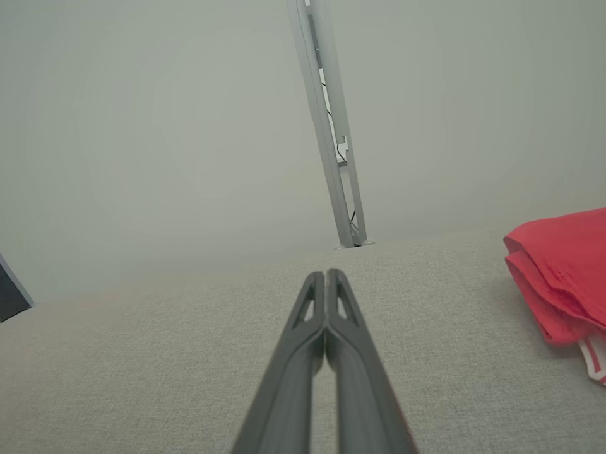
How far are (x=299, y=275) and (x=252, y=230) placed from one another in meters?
0.392

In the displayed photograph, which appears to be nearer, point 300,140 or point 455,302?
point 455,302

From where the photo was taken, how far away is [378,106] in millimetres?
668

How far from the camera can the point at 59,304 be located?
23.67 inches

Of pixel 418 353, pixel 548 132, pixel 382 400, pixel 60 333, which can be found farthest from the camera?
pixel 548 132

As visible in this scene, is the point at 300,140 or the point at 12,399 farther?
the point at 300,140

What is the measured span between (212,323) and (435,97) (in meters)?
0.604

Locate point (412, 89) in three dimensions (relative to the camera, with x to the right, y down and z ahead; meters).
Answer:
(0.224, -0.282, 0.647)

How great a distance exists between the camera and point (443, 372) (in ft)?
0.726

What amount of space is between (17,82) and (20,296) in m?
0.616

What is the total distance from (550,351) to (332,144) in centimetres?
58.0

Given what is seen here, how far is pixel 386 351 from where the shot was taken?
0.832 feet

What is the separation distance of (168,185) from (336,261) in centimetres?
52.6

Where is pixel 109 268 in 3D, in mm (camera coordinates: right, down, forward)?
(-537, 116, 886)

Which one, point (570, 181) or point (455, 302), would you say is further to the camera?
point (570, 181)

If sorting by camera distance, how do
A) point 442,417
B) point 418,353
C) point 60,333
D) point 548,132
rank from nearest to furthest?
point 442,417
point 418,353
point 60,333
point 548,132

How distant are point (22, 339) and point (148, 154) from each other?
1.467 feet

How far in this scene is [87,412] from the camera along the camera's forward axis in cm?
28.0

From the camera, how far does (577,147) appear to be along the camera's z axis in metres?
0.632

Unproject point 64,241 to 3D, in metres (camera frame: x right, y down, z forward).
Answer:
(-0.646, 0.041, 0.871)

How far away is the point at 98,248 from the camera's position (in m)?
0.867

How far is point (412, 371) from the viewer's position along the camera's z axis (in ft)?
0.751

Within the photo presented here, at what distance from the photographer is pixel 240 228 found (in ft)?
2.623
